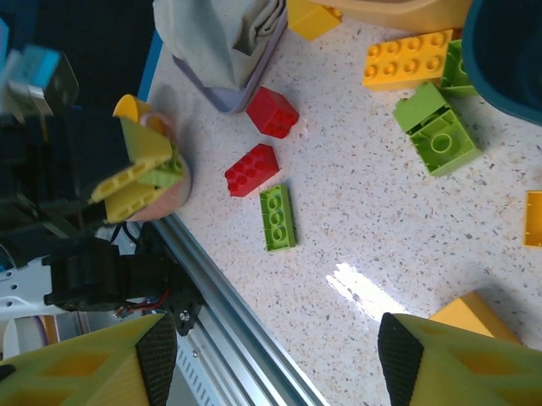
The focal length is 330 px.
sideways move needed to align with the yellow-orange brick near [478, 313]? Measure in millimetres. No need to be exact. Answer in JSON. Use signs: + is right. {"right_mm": 119}
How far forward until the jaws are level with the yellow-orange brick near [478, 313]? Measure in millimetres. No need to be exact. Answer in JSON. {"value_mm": 78}
